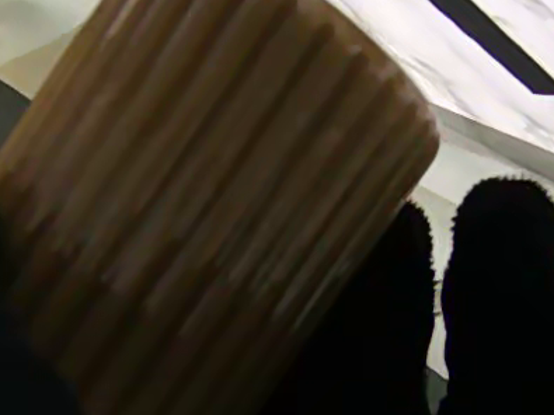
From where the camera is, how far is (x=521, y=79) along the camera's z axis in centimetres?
38.8

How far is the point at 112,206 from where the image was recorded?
0.097m

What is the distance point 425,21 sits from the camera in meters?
0.391

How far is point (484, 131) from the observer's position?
27.54 inches
